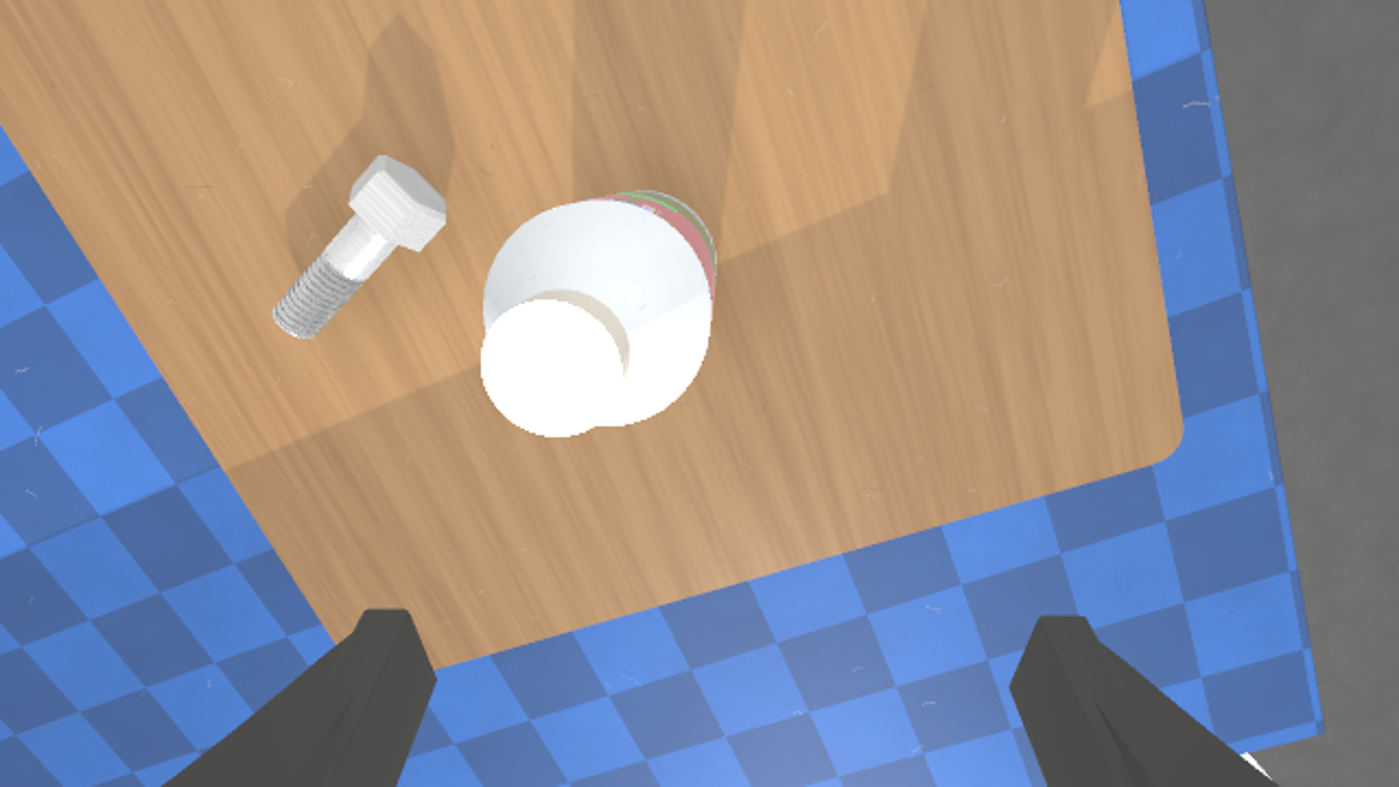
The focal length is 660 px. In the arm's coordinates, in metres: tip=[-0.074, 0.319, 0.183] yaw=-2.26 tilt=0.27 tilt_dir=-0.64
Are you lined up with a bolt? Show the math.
Bolt: at (363, 243)
Where the gripper would land: (725, 333)
Error right in the image ≈ -0.147 m
Error up in the image ≈ 0.043 m
Image right, in the arm's axes = (cos(yaw), sin(yaw)) = (cos(-2.26), sin(-2.26)) = (-0.636, -0.772)
Image up, in the arm's axes = (-sin(yaw), cos(yaw)) = (0.772, -0.636)
Move = error right × image right + error up × image up = -0.147 × (-0.636, -0.772) + 0.043 × (0.772, -0.636) = (0.127, 0.086) m
Target = tip + move = (-0.074, 0.319) + (0.127, 0.086) = (0.053, 0.405) m
Length of the move = √(0.127² + 0.086²) = 0.153 m
Lined up (within 0.02 m)? 0.153 ≥ 0.02, so no
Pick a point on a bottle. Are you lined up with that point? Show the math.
Bottle: at (575, 337)
Where the gripper would land: (725, 333)
Error right in the image ≈ -0.030 m
Error up in the image ≈ 0.038 m
Image right, in the arm's axes = (cos(yaw), sin(yaw)) = (cos(-2.26), sin(-2.26)) = (-0.636, -0.772)
Image up, in the arm's axes = (-sin(yaw), cos(yaw)) = (0.772, -0.636)
Move = error right × image right + error up × image up = -0.030 × (-0.636, -0.772) + 0.038 × (0.772, -0.636) = (0.048, -0.001) m
Target = tip + move = (-0.074, 0.319) + (0.048, -0.001) = (-0.026, 0.318) m
Length of the move = √(0.048² + (-0.001)²) = 0.048 m
Lined up (within 0.02 m)? 0.048 ≥ 0.02, so no
